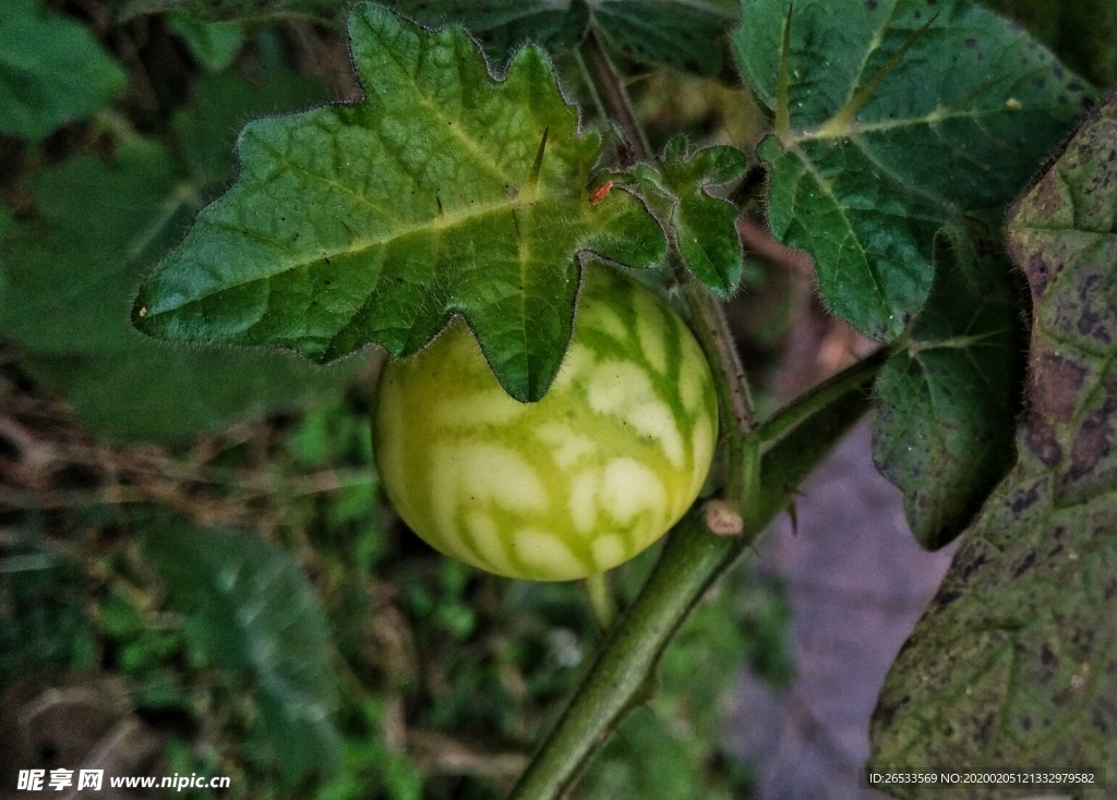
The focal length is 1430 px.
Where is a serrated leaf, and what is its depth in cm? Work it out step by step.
Pixel: (952, 392)
Edges: (926, 547), (964, 234)
Span in pixels = sqrt((964 - 926)^2 + (547 - 234)^2) = 315 px
Physical span ≈ 2.9 cm
Distance from the camera = focal length * physical span / span in pixels = 1430 * 2.9 / 315 = 13.2 cm
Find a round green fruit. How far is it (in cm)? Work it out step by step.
Pixel: (551, 445)
Edges: (389, 492), (711, 391)
Span in pixels = sqrt((711 - 389)^2 + (492 - 391)^2) = 337 px
Physical span ≈ 2.9 cm
Distance from the camera = focal length * physical span / span in pixels = 1430 * 2.9 / 337 = 12.3 cm
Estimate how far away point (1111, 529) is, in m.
0.125
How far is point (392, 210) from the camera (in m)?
0.112
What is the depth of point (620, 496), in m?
0.123
